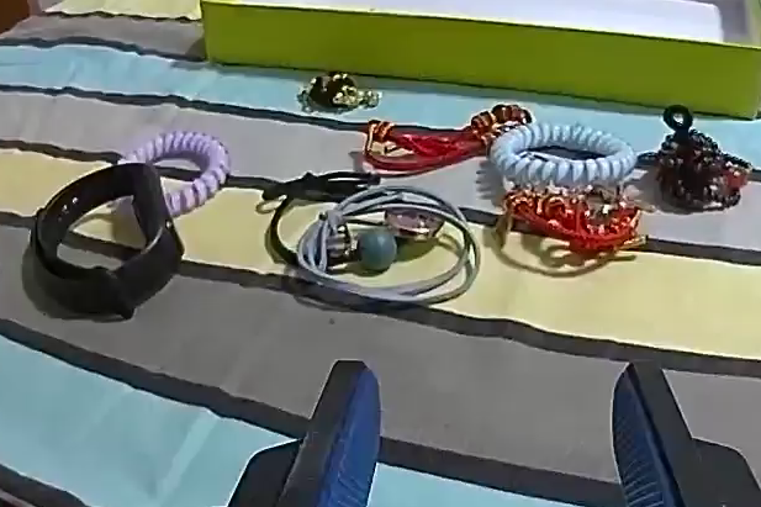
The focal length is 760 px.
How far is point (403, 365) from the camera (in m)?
0.207
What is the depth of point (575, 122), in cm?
32.1
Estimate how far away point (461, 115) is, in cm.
32.7
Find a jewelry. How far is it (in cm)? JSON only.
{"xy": [602, 159], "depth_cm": 28.0}
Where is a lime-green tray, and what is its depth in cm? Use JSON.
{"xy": [286, 9], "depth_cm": 35.1}
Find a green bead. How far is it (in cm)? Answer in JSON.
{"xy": [375, 242], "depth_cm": 24.0}
